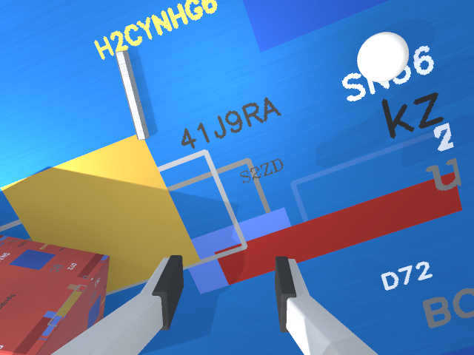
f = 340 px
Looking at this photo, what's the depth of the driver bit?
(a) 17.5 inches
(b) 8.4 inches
(b) 8.4 inches
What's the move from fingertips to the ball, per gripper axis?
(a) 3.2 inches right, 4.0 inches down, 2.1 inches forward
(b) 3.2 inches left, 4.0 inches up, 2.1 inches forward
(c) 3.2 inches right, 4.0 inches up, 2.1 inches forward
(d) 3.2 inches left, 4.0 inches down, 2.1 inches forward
(c) 3.2 inches right, 4.0 inches up, 2.1 inches forward
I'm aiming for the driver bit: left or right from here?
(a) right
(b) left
(b) left
